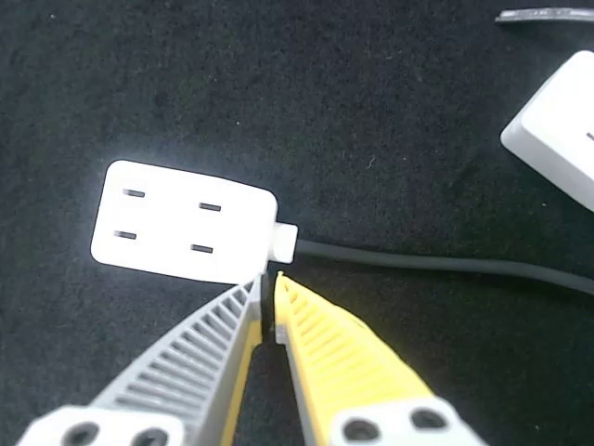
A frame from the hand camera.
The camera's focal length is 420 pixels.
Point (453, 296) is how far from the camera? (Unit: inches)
Roughly 5.2 inches from the viewpoint.

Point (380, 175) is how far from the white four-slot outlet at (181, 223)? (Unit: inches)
Around 2.5 inches, point to point.

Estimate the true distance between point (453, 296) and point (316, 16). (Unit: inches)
Looks like 4.0 inches.

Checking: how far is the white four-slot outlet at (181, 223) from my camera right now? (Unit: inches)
Depth: 4.9 inches.

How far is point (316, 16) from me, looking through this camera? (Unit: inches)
Roughly 5.5 inches.

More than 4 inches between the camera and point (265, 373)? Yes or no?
yes

